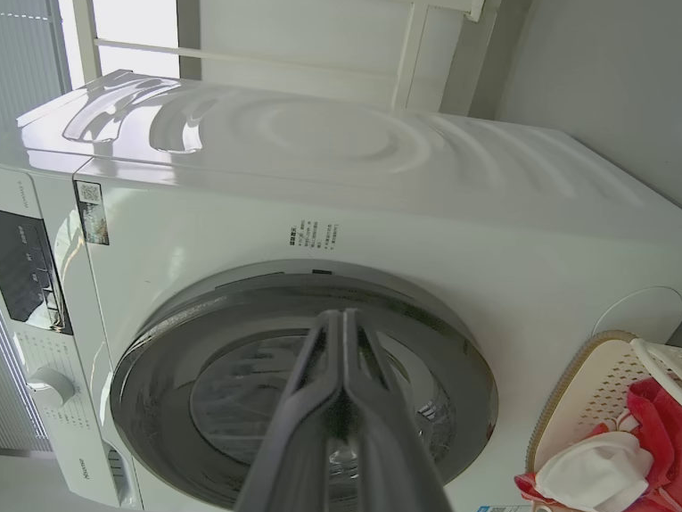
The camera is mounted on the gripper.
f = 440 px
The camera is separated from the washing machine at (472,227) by 428 mm.
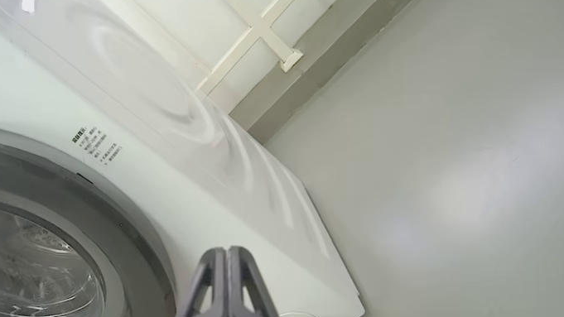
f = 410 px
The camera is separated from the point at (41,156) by 383 mm.
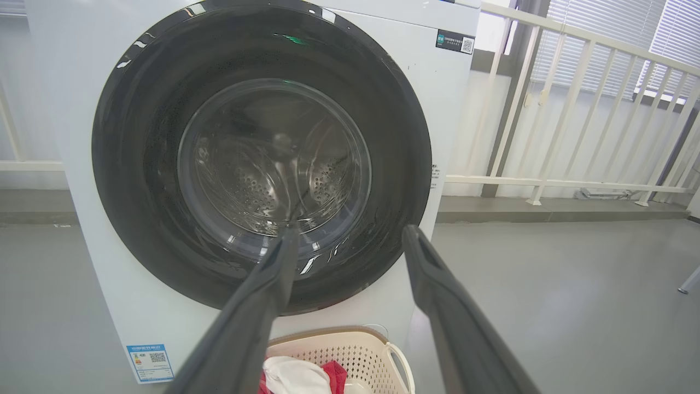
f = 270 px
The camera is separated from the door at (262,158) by 454 mm.
